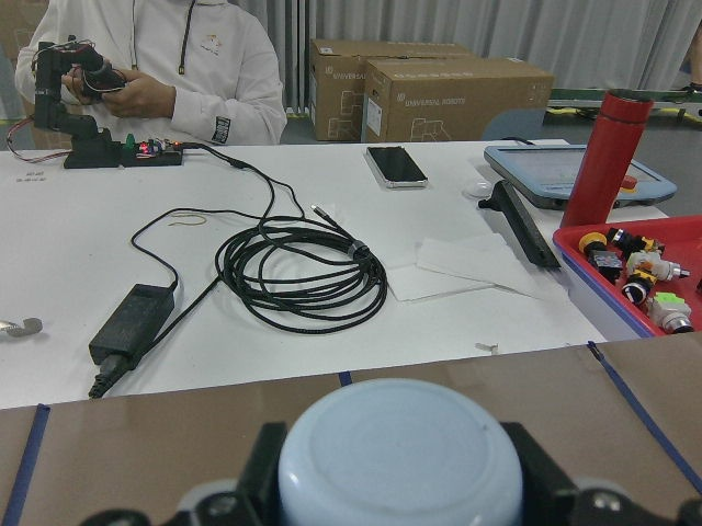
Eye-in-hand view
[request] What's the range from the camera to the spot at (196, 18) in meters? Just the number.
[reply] 1.144
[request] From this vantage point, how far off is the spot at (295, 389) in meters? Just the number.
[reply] 0.421
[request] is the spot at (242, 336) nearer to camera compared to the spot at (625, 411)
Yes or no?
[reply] No.
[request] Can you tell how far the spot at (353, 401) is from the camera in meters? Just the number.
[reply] 0.131
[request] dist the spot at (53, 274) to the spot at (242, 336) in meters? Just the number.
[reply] 0.273
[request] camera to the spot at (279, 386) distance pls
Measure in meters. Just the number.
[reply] 0.423
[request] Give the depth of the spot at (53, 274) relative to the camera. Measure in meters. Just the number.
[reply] 0.640
